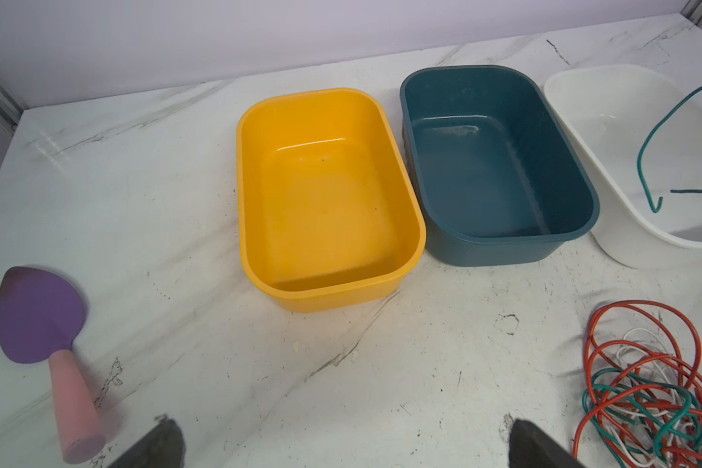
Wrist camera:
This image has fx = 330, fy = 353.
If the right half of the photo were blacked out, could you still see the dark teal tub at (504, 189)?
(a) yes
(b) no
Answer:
(b)
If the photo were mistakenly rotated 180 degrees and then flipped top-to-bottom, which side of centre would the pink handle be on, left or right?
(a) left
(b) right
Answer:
(b)
